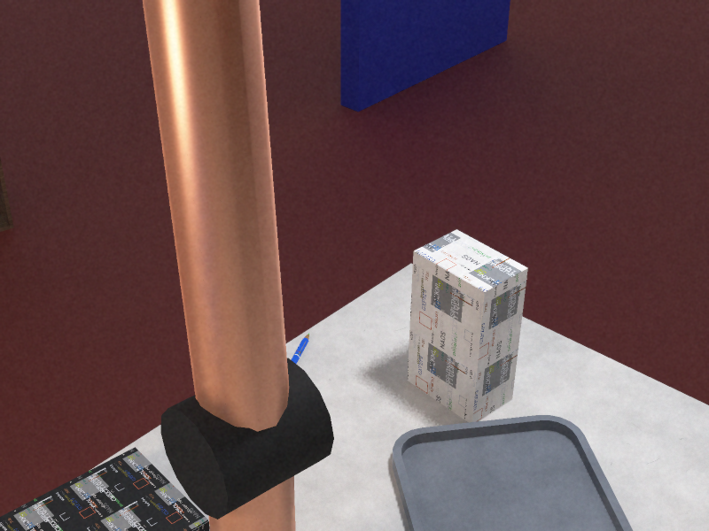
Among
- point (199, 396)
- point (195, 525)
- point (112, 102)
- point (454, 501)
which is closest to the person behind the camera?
point (199, 396)

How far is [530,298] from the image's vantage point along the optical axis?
8.299 feet

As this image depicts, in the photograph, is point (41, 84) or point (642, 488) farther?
point (41, 84)

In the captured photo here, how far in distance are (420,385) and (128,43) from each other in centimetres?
298.1

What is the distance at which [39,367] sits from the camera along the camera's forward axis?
229.8 centimetres

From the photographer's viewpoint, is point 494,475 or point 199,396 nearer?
point 199,396

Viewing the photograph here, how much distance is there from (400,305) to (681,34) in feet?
10.05

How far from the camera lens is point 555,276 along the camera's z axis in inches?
102.67

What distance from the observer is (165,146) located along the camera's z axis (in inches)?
24.60

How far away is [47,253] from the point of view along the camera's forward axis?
2.67 meters

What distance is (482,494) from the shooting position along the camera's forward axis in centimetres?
97.5

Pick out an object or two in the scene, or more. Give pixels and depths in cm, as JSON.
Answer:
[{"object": "box", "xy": [465, 324], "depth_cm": 100.5}]

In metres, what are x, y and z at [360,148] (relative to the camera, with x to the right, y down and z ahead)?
(0.017, -0.343, 3.157)

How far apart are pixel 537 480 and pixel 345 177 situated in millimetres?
2076

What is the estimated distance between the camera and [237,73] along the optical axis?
593 mm

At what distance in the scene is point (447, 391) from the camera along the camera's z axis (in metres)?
1.06

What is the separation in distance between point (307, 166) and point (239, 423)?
2.38 meters

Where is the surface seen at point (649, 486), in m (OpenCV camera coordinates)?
(0.270, 0.202, 0.989)
